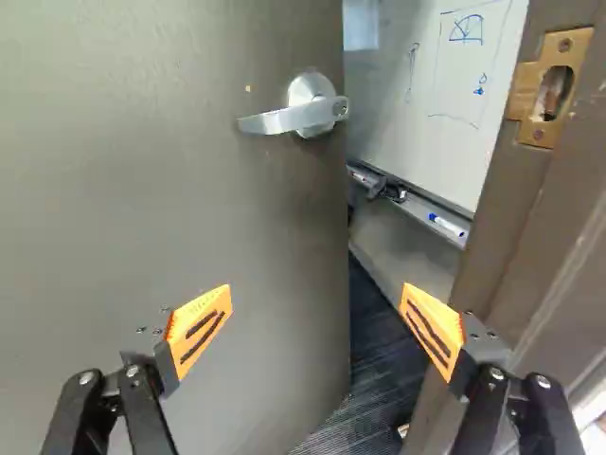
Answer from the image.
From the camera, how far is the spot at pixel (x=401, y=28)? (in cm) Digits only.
66.5

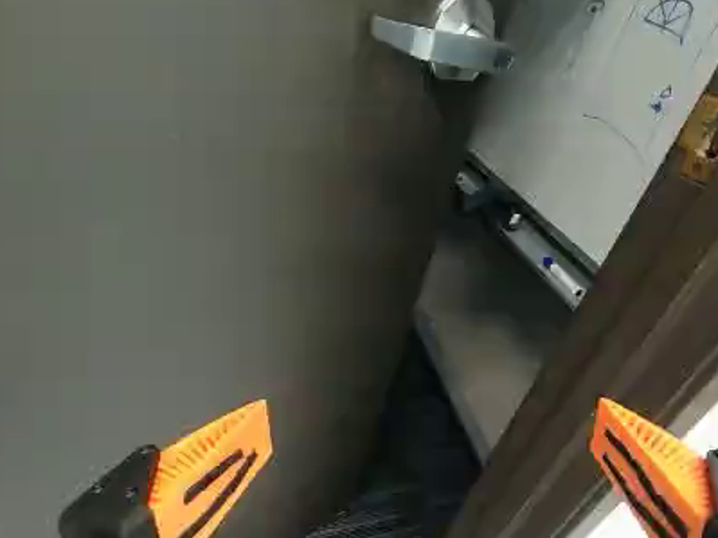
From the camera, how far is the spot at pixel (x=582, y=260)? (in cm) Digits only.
81.0

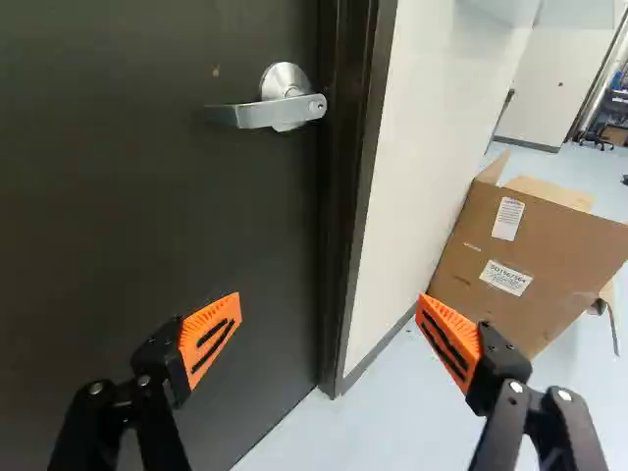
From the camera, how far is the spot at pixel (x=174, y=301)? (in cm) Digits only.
34.6

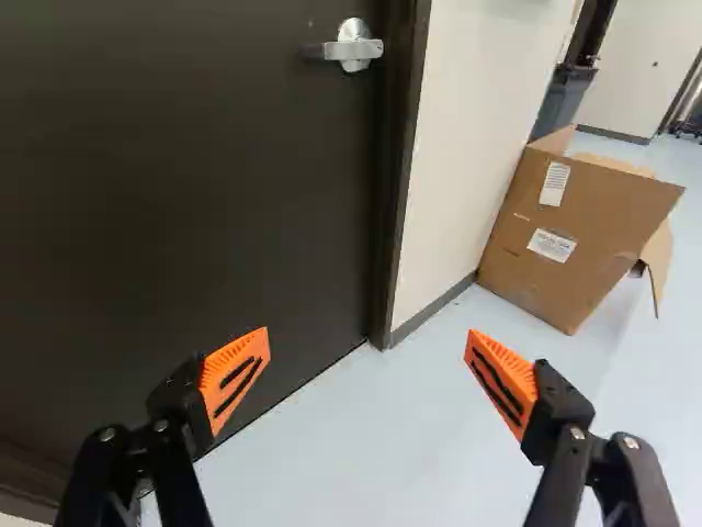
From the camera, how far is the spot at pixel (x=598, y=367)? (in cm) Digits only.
99.0

